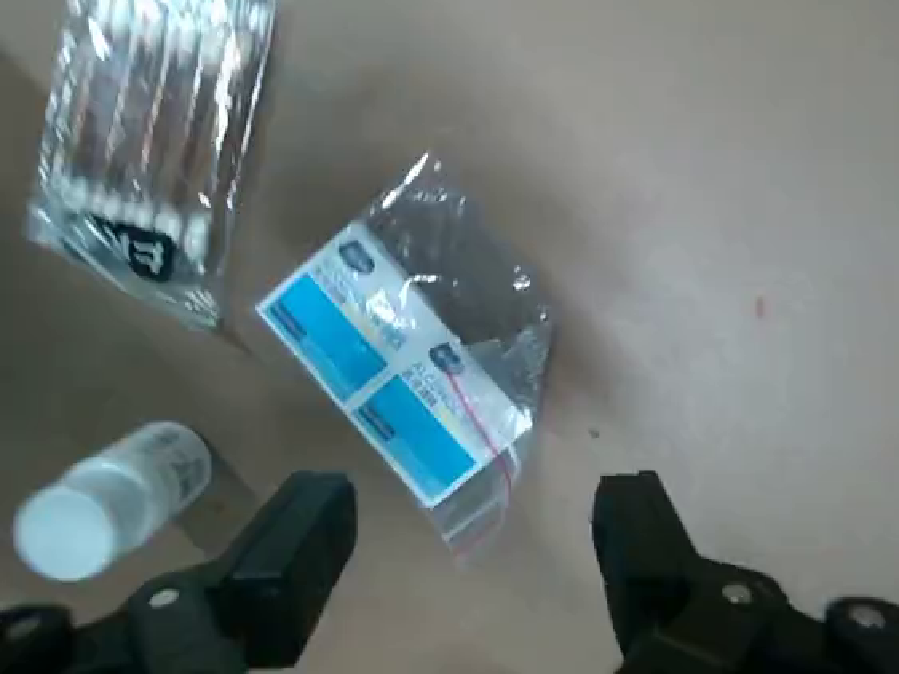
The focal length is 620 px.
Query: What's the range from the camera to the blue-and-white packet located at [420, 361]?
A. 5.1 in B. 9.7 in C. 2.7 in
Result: B
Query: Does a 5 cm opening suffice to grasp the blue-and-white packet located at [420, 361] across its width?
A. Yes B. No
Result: B
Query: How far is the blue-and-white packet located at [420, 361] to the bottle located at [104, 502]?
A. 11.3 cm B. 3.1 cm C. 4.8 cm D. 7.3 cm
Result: A
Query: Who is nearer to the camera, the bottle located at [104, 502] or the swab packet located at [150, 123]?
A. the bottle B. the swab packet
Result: A
